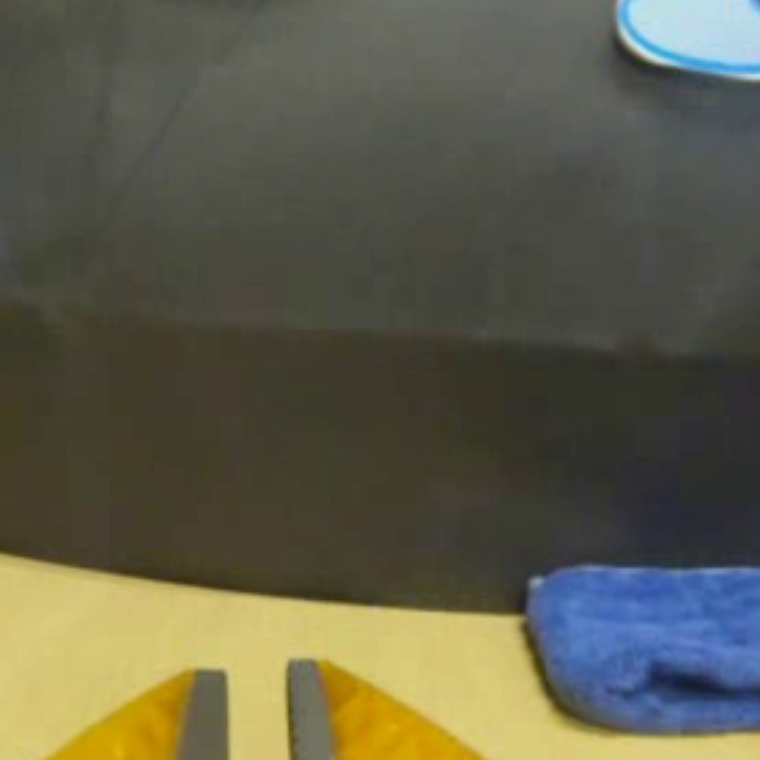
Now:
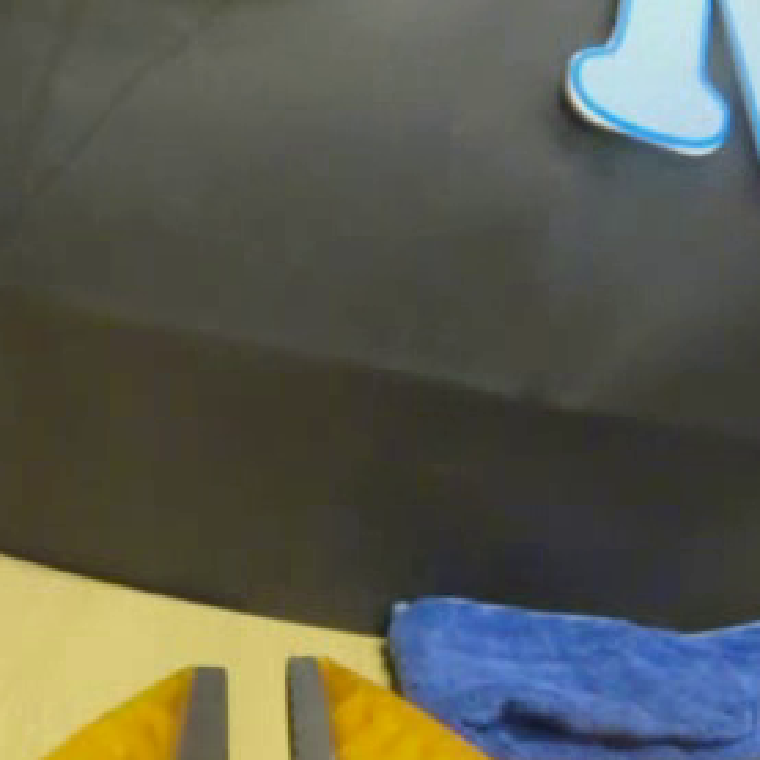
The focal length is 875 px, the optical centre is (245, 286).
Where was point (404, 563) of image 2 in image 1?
[535, 536]
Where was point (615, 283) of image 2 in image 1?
[706, 225]
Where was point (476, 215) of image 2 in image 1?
[552, 174]
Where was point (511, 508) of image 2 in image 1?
[639, 469]
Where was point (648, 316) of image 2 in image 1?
[745, 254]
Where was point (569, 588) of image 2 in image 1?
[710, 544]
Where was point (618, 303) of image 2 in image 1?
[712, 244]
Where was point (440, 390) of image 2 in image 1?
[547, 357]
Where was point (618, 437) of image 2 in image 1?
[736, 382]
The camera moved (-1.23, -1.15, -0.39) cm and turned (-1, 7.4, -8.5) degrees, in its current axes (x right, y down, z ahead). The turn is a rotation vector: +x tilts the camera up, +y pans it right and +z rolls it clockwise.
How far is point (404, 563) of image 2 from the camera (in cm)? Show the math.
Same point in image 1: (535, 536)
Lens distortion: too large to triangulate
Depth by eye ≈ 50.9 cm
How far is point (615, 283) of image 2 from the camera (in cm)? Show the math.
Same point in image 1: (706, 225)
Lens distortion: too large to triangulate
Depth by eye ≈ 50.7 cm
